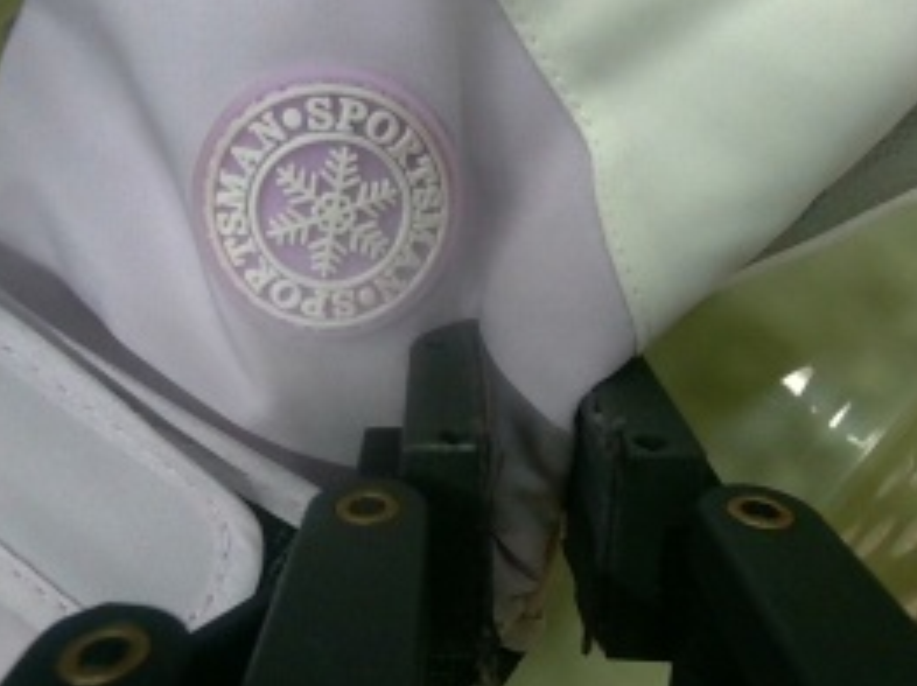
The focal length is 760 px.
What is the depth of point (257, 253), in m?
0.089
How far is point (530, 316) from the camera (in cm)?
9.3
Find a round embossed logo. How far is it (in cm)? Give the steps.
Position in the image: (323, 173)
Edge pixels: (201, 219), (448, 191)
Apparent span = √((448 - 201)² + (219 - 191)²) = 249 px
True span ≈ 2.9 cm
Depth = focal length · true span / apparent span = 760 · 2.9 / 249 = 8.9 cm
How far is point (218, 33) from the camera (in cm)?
8.4
